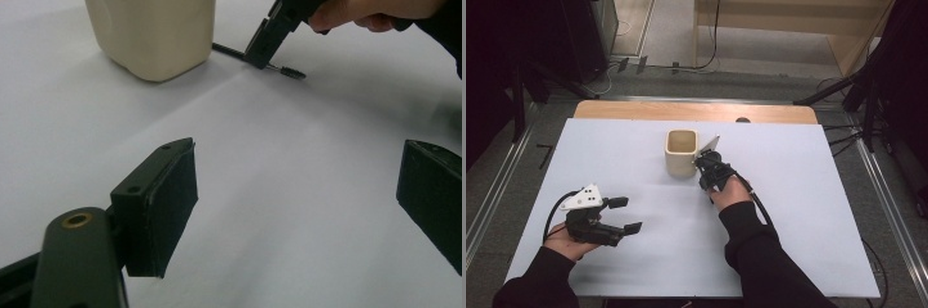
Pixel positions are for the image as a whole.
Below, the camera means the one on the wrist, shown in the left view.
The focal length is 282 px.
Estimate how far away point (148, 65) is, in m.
0.223
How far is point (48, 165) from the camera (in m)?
0.178
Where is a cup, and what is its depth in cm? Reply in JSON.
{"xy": [153, 32], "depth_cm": 20.3}
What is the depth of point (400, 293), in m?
0.173
